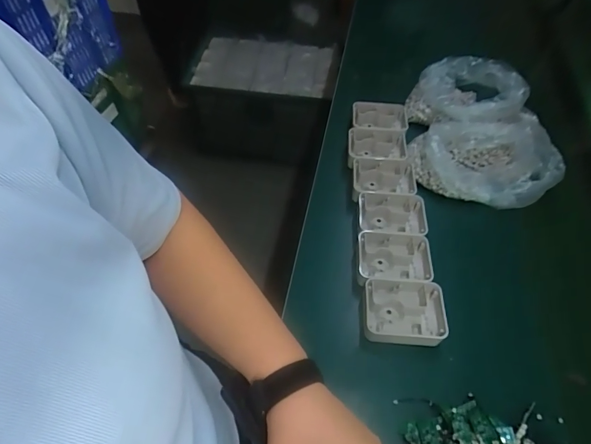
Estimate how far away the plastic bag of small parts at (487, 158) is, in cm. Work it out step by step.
Edge pixels: (414, 174), (559, 152)
Physical size ≈ 30.7 cm
Apparent size = sqrt((559 - 414)^2 + (174 - 152)^2) = 147 px
Focal length ≈ 380 px
Distance from the camera = focal length * physical size / apparent size = 380 * 30.7 / 147 = 79.4 cm
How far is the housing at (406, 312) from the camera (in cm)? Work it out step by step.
Edge pixels: (364, 312), (445, 312)
Physical size ≈ 13.3 cm
Apparent size = 445 - 364 = 81 px
Distance from the camera = focal length * physical size / apparent size = 380 * 13.3 / 81 = 62.4 cm
